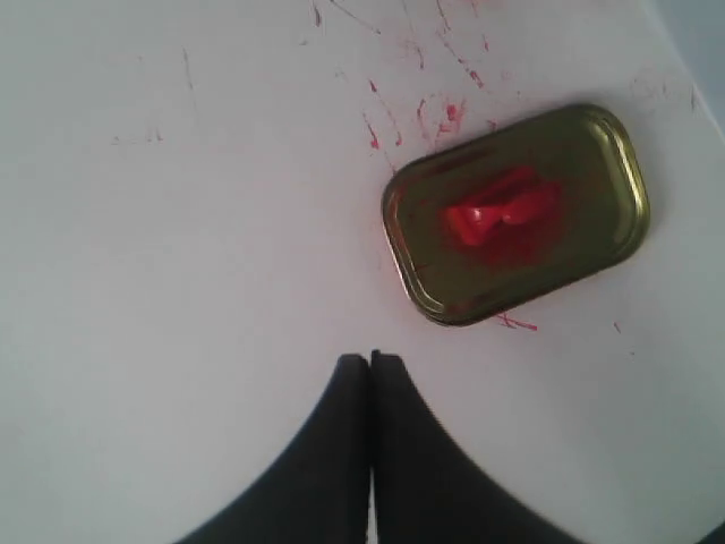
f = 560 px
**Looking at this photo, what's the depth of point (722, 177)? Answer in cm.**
Depth: 30.0 centimetres.

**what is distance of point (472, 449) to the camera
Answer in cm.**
It's 27.9 centimetres away.

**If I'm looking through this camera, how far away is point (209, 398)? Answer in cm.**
Looks like 25.9 centimetres.

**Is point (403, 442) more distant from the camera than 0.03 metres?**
yep

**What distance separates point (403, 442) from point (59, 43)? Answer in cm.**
roughly 25.2 centimetres

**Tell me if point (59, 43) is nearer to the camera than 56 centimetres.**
yep

